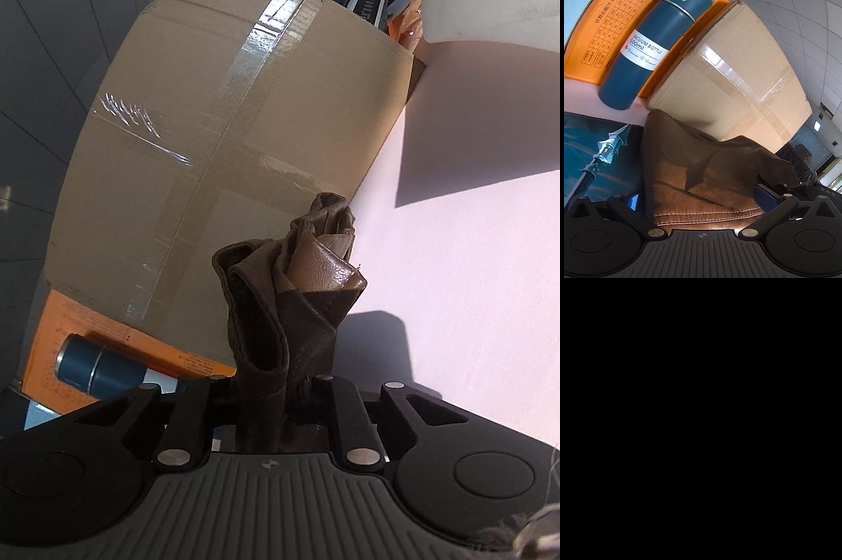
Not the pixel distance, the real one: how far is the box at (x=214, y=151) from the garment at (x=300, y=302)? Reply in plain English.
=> The distance is about 8.4 inches.
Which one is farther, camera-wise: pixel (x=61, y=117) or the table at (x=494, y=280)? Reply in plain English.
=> Pixel (x=61, y=117) is further away.
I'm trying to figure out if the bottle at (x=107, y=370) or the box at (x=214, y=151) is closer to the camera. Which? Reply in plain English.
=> Going with the box.
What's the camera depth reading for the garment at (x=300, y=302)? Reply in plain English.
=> That's 3.7 inches.
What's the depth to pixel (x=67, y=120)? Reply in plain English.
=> About 94.8 inches.
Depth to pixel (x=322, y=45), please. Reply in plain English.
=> About 9.0 inches.
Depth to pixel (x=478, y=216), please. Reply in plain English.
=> The depth is 5.2 inches.
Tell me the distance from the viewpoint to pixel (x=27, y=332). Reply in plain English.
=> 130.6 inches.
